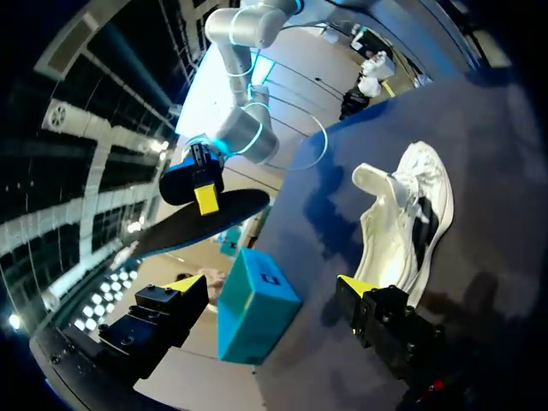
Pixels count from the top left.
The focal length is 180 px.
**How far away from the viewer does point (x=199, y=75) sit? Tell me briefly.**
In this image, the depth of point (x=199, y=75) is roughly 4.1 ft.

**How far away from the viewer does point (x=407, y=116) sit? Tell me briefly.**
In this image, the depth of point (x=407, y=116) is roughly 1.0 ft.

**How far away from the viewer does point (x=246, y=176) sit? Tell me briefly.**
In this image, the depth of point (x=246, y=176) is roughly 7.5 ft.

**How far away from the viewer does point (x=353, y=344) sit? Tell me briefly.**
In this image, the depth of point (x=353, y=344) is roughly 0.8 ft.

**How far away from the viewer does point (x=254, y=170) sit? Tell me briefly.**
In this image, the depth of point (x=254, y=170) is roughly 7.4 ft.

**How far away from the viewer does point (x=123, y=212) sit? Tell me briefly.**
In this image, the depth of point (x=123, y=212) is roughly 15.1 ft.

**From where this photo was taken, how far away is point (x=236, y=181)? Tell me briefly.**
In this image, the depth of point (x=236, y=181) is roughly 7.5 ft.

